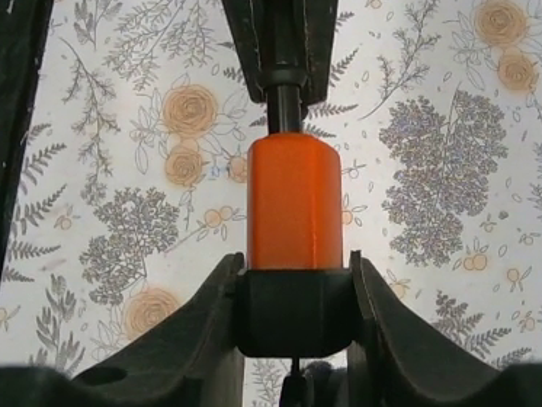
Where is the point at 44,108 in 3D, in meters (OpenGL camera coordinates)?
(-0.163, 0.069, -0.420)

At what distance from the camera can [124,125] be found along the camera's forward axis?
0.414 m

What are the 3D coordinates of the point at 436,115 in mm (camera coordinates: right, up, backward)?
(119, 63, -401)

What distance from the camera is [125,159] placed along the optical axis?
1.342 ft

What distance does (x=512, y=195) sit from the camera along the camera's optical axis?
38.8 centimetres

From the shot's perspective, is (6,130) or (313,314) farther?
(6,130)

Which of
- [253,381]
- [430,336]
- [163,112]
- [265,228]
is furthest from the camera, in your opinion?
[163,112]

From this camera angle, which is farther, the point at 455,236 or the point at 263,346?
the point at 455,236

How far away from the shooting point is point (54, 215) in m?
0.405

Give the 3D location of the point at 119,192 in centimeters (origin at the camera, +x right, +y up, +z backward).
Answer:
(-10.5, 0.8, -40.5)

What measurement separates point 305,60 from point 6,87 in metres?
0.369

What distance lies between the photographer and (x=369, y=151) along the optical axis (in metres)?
0.399

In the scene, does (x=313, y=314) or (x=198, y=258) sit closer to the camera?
(x=313, y=314)

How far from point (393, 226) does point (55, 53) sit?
27.5cm

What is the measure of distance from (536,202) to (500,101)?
0.254ft

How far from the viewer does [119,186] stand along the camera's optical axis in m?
0.406

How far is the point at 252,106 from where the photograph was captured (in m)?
0.410

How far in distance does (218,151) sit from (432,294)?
0.580ft

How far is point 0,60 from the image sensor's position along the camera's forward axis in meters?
0.430

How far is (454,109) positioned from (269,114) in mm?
315

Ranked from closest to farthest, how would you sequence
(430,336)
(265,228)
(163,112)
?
(430,336) → (265,228) → (163,112)

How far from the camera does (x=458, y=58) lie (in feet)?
1.339

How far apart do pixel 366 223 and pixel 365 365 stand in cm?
30.2
